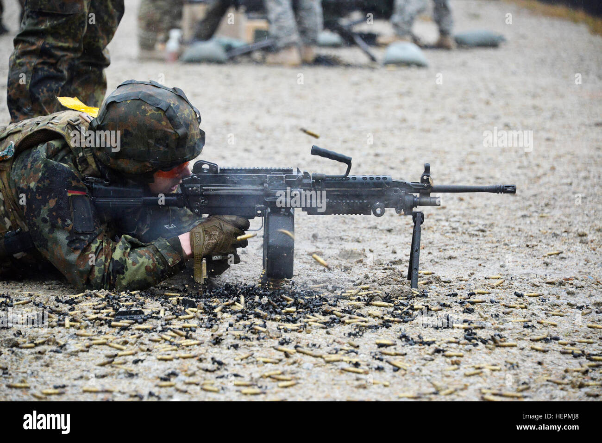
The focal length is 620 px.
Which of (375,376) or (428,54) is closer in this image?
(375,376)

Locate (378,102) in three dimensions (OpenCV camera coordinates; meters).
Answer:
(1.40, -2.14, 11.16)

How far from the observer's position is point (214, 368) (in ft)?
10.9

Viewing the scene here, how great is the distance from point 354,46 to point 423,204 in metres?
14.5

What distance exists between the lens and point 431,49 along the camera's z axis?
16.8 m

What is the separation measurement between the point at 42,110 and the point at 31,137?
151 cm

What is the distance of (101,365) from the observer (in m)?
3.37

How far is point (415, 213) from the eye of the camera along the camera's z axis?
430cm

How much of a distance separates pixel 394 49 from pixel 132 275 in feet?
38.0

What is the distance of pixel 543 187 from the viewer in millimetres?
7309

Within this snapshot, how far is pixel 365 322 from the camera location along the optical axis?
3939mm

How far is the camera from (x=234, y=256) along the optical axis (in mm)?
4551

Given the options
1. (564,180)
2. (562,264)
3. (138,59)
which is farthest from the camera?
(138,59)

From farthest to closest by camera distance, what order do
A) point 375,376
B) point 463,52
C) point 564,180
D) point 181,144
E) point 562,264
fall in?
point 463,52 → point 564,180 → point 562,264 → point 181,144 → point 375,376

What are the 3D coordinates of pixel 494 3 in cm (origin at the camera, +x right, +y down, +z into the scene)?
(808, -913, 2589)

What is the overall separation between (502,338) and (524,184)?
13.5 feet

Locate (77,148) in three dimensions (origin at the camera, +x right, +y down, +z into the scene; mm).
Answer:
(-1458, -473, 4035)

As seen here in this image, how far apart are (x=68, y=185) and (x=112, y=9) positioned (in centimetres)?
261

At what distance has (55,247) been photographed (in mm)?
3969

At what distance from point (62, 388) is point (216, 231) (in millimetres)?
1456

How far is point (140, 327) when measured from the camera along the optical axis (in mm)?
3748

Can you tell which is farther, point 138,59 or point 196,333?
point 138,59

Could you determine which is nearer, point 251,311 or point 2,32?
point 251,311
